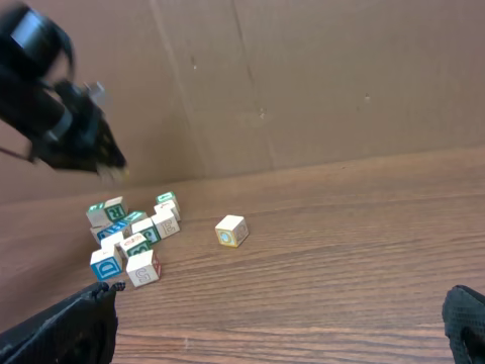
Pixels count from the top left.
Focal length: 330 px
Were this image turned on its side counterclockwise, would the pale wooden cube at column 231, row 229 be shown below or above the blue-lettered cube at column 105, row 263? Above.
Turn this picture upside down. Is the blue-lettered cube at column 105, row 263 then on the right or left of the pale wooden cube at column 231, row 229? Right.
